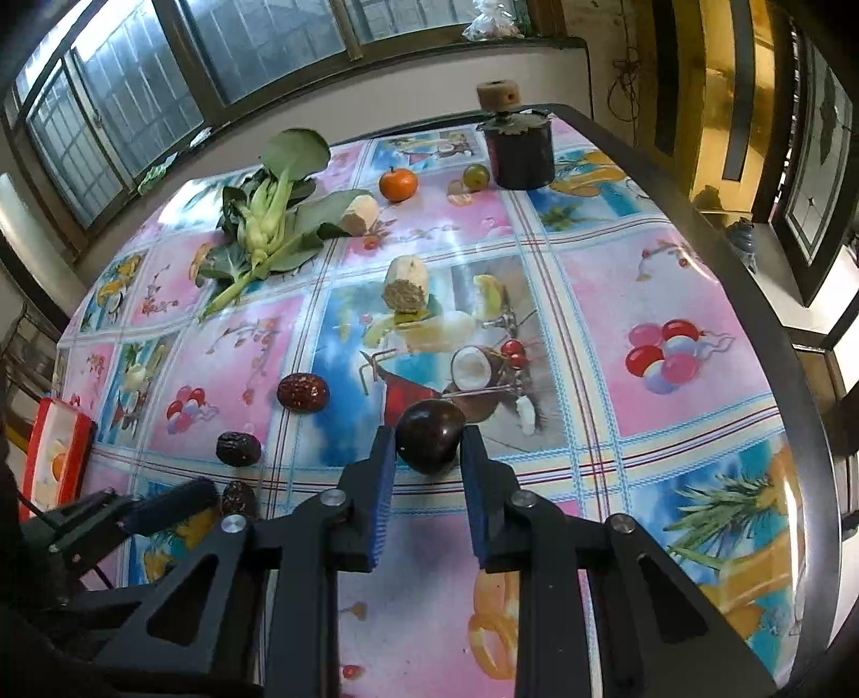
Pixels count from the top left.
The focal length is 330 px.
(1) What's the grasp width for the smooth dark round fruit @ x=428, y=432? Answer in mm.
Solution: 22 mm
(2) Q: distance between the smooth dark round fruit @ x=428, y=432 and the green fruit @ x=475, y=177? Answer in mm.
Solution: 204 mm
